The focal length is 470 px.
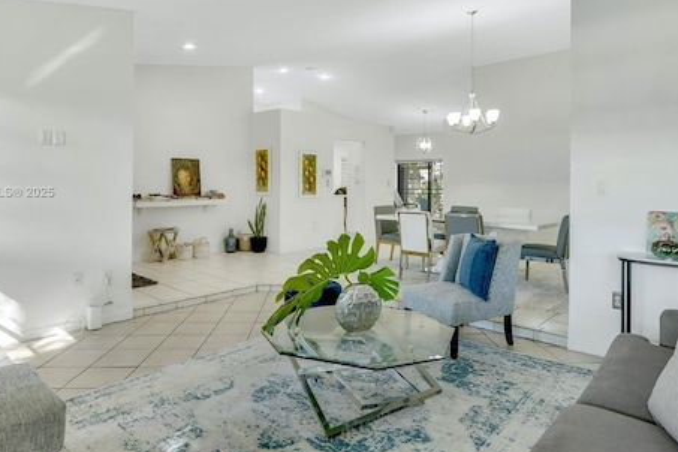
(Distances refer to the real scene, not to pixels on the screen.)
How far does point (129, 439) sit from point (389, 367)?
1.29 meters

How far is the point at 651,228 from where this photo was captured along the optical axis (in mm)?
3071

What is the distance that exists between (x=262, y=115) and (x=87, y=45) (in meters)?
3.73

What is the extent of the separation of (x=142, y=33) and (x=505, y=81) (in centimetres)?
503

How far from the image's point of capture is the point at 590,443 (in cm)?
148

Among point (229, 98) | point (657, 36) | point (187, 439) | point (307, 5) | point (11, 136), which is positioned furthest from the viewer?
point (229, 98)

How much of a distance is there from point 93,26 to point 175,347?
273 cm

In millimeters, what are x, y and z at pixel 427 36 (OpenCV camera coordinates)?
(1041, -2243, 5350)

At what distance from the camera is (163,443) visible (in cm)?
226

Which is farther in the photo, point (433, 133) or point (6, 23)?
point (433, 133)

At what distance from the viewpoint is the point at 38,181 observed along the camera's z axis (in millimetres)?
3696

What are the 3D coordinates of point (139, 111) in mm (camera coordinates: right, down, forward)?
(-2804, -1626, 6478)

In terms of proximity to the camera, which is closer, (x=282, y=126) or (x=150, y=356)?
(x=150, y=356)

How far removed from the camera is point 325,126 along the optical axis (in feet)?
26.6

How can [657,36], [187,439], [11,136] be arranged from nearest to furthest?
1. [187,439]
2. [657,36]
3. [11,136]

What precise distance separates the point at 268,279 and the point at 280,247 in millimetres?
1895

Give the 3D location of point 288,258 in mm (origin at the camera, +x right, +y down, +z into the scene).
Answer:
(-769, 466, 7092)

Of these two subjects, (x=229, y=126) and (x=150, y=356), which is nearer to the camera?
(x=150, y=356)

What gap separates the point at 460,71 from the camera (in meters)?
7.14

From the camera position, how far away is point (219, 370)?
10.2 ft

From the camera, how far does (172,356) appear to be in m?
3.35

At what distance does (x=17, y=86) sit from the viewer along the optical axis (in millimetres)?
3514

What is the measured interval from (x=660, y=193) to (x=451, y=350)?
173 centimetres
